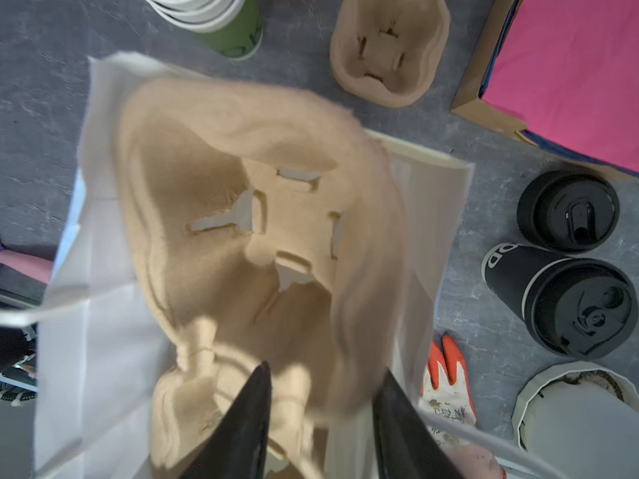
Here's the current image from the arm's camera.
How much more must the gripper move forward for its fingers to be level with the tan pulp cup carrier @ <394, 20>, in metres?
0.283 m
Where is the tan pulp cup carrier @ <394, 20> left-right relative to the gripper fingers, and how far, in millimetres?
80 mm to the right
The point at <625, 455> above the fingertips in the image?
No
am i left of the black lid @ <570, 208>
Yes
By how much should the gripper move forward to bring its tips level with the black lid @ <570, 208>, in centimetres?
21.2 cm
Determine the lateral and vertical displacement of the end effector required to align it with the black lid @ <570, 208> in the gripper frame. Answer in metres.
0.275 m to the right, then 0.036 m down
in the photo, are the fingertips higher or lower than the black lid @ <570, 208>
Lower
